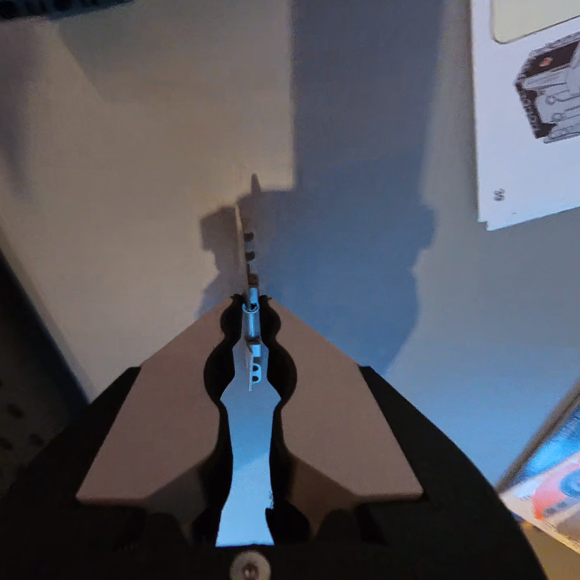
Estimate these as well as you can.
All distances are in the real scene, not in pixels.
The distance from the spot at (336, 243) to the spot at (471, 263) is 2.2 inches.
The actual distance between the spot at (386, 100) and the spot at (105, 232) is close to 5.1 inches.
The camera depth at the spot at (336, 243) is 6.2 inches.
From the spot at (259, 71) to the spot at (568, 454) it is 9.1 inches.
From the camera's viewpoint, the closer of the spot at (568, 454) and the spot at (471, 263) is the spot at (471, 263).
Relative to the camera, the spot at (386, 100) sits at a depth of 5.5 inches.
